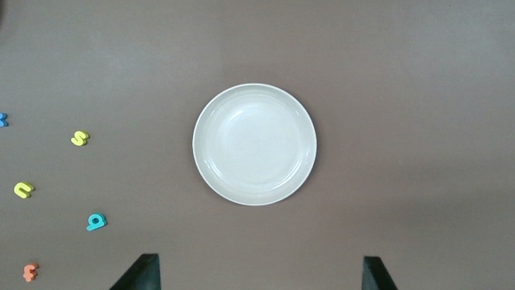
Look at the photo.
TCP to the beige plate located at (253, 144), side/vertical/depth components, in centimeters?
Left 4.0 centimetres, up 0.2 centimetres, forward 41.1 centimetres.

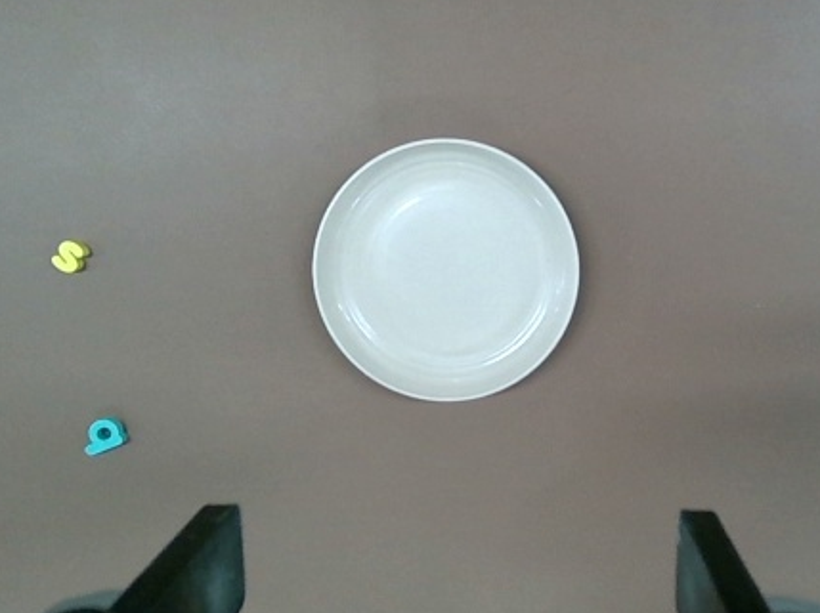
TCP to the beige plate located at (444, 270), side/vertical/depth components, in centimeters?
Left 4.0 centimetres, up 0.2 centimetres, forward 41.1 centimetres.

